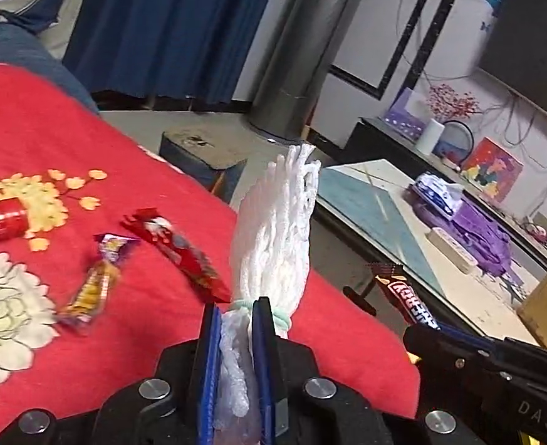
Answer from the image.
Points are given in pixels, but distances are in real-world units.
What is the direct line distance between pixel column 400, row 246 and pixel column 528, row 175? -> around 5.1 ft
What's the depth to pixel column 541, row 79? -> around 5.4 ft
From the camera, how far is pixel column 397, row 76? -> around 7.4 ft
